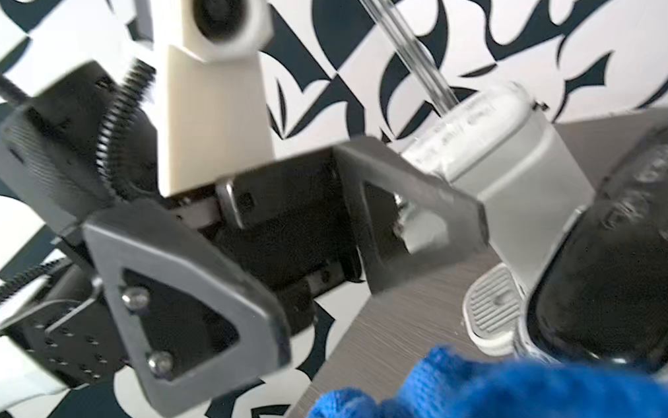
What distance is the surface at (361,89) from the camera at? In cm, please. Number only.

87

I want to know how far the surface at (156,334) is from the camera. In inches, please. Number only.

5

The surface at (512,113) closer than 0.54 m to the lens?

Yes

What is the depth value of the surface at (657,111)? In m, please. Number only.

0.58

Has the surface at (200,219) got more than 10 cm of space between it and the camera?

Yes

